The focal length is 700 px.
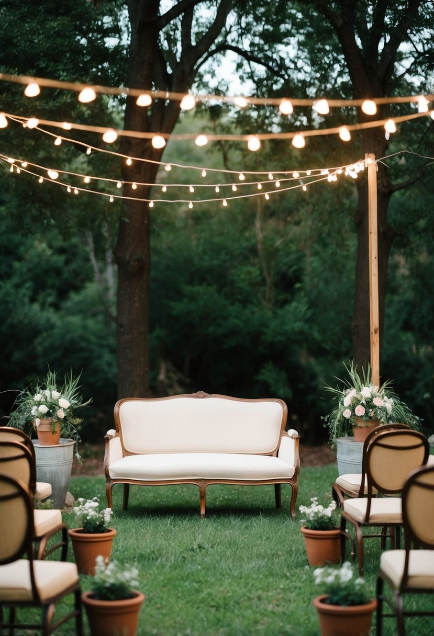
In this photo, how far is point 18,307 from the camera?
15023 millimetres

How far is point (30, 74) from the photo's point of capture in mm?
8484

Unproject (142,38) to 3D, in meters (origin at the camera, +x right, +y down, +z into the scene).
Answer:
(-0.95, -3.56, 8.87)

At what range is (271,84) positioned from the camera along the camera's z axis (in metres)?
10.7

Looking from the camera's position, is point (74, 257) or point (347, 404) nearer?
point (347, 404)

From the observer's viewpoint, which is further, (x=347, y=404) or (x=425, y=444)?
(x=347, y=404)

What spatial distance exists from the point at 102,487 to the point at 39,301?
27.3 feet

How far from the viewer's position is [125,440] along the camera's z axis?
694cm

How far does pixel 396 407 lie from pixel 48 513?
147 inches

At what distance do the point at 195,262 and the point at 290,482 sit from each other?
9.58m

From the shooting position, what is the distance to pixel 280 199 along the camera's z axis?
14562 millimetres

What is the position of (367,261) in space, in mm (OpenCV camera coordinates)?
(1952, -728, 9023)

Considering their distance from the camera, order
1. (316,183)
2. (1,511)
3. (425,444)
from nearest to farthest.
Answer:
(1,511) → (425,444) → (316,183)

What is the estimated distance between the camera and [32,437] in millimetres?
8633

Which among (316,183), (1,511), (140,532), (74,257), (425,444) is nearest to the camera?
(1,511)

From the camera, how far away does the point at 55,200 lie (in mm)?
10328

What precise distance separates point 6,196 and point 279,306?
6389 millimetres

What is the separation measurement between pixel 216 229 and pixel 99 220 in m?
5.44

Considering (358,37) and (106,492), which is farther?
(358,37)

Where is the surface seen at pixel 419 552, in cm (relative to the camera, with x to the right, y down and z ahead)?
(97, 112, 333)

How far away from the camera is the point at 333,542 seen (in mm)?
4422

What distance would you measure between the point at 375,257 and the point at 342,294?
25.2 ft

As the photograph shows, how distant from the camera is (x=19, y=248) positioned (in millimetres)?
16516
